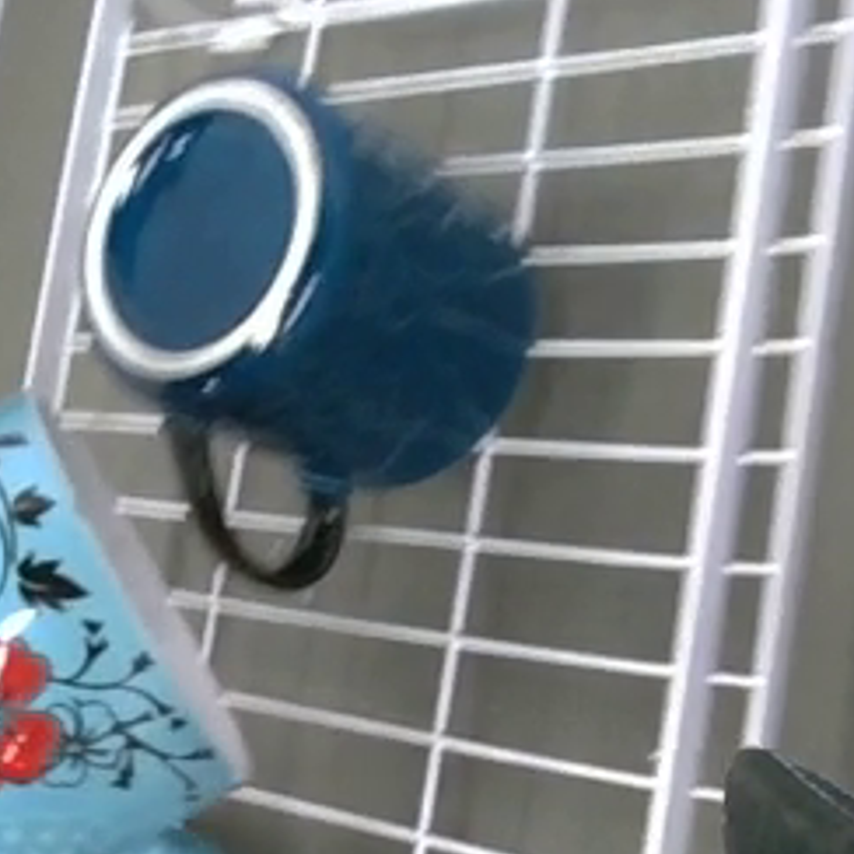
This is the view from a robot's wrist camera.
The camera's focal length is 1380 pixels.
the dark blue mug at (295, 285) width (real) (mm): 115
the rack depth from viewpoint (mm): 412
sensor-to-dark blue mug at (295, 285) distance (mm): 299
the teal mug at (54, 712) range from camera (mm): 214
